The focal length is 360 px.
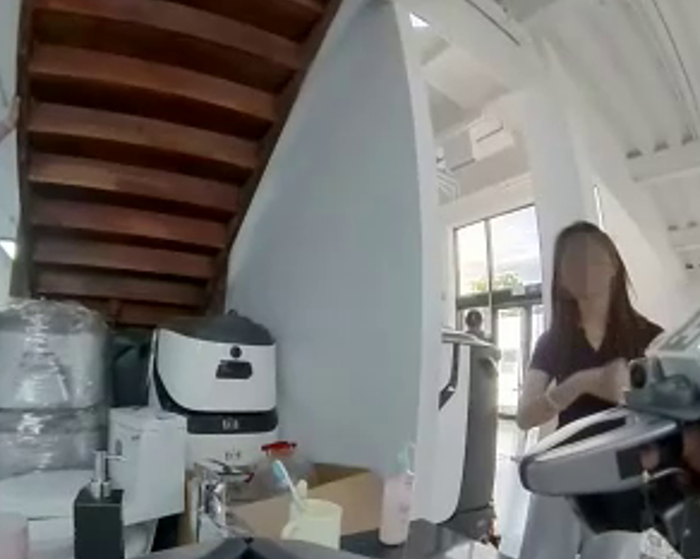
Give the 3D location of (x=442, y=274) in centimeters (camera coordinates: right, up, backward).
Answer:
(30.1, 1.9, -123.7)

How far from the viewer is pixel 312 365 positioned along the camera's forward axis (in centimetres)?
154.5

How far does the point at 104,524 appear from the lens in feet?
0.986

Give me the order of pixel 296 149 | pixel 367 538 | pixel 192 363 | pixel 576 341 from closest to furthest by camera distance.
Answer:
pixel 367 538
pixel 576 341
pixel 192 363
pixel 296 149

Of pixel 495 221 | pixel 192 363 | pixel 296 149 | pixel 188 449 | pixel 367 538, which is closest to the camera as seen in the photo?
pixel 367 538

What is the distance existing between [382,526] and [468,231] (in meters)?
8.021

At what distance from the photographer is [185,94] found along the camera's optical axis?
153.1cm

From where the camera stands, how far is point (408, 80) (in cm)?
135.1

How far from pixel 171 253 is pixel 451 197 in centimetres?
661.6

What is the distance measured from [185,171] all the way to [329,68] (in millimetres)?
929

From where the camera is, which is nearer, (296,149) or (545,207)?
(545,207)

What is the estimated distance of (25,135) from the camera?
1.257 meters

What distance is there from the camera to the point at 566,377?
1.009m

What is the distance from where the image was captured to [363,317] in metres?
1.346

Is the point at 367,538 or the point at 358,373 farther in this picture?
the point at 358,373

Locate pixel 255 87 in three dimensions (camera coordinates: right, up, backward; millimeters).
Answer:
(-424, 984, -1757)

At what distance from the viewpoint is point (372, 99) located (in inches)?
59.04

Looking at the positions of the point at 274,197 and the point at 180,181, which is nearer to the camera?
the point at 180,181

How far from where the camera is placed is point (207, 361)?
4.450ft

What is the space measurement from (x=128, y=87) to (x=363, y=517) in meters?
1.928

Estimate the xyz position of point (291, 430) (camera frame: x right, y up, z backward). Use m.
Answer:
(-0.252, -0.702, -1.583)

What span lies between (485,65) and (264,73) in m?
1.078

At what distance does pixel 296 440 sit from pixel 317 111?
1.612m
